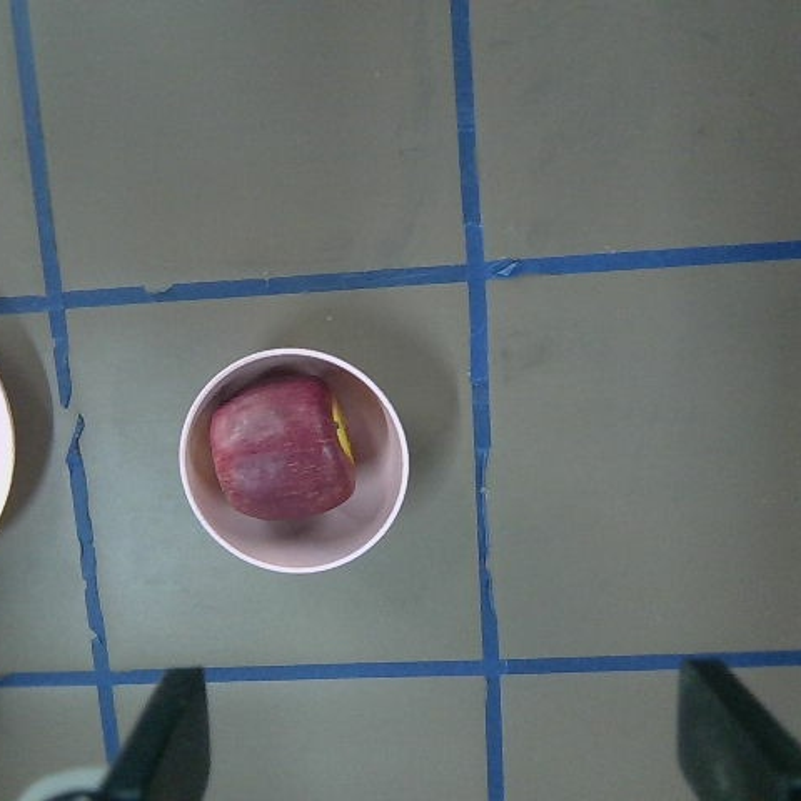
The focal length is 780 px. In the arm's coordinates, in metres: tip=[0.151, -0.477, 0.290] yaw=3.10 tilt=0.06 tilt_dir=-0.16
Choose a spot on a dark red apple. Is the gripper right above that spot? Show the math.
Dark red apple: at (279, 434)
Where the gripper would land: (435, 452)
Gap right in the picture ≈ -0.078 m
Gap up in the picture ≈ 0.021 m
Picture right, in the arm's axes = (cos(yaw), sin(yaw)) = (cos(3.10), sin(3.10)) = (-0.999, 0.042)
Picture up, in the arm's axes = (-sin(yaw), cos(yaw)) = (-0.042, -0.999)
Move = gap right × picture right + gap up × picture up = -0.078 × (-0.999, 0.042) + 0.021 × (-0.042, -0.999) = (0.077, -0.024) m
Target = tip + move = (0.151, -0.477) + (0.077, -0.024) = (0.228, -0.501) m
Distance to move = √(0.077² + (-0.024)²) = 0.081 m
Lined up (within 0.02 m)? 0.081 ≥ 0.02, so no
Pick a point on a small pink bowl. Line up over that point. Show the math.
Small pink bowl: at (316, 543)
Where the gripper would land: (435, 452)
Gap right in the picture ≈ -0.067 m
Gap up in the picture ≈ -0.045 m
Picture right, in the arm's axes = (cos(yaw), sin(yaw)) = (cos(3.10), sin(3.10)) = (-0.999, 0.042)
Picture up, in the arm's axes = (-sin(yaw), cos(yaw)) = (-0.042, -0.999)
Move = gap right × picture right + gap up × picture up = -0.067 × (-0.999, 0.042) + (-0.045) × (-0.042, -0.999) = (0.069, 0.042) m
Target = tip + move = (0.151, -0.477) + (0.069, 0.042) = (0.220, -0.435) m
Distance to move = √(0.069² + 0.042²) = 0.081 m
Lined up before moving (within 0.02 m)? 0.081 ≥ 0.02, so no
